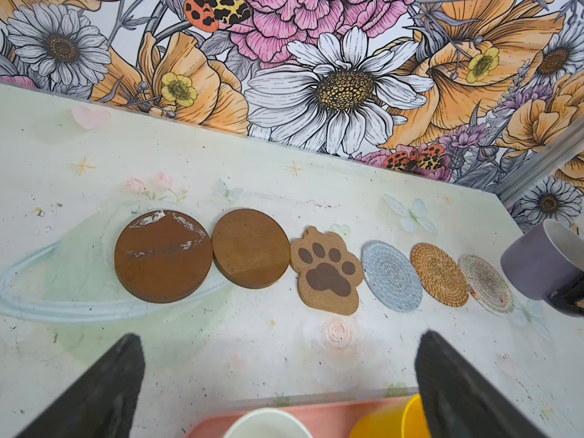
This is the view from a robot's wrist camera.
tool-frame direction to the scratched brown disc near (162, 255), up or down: down
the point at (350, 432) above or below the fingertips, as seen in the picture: below
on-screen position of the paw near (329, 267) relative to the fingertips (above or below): above
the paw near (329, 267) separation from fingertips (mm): 382
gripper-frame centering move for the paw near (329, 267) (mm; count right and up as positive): [73, -235]
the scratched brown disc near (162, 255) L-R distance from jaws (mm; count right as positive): -135
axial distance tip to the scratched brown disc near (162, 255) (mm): 232
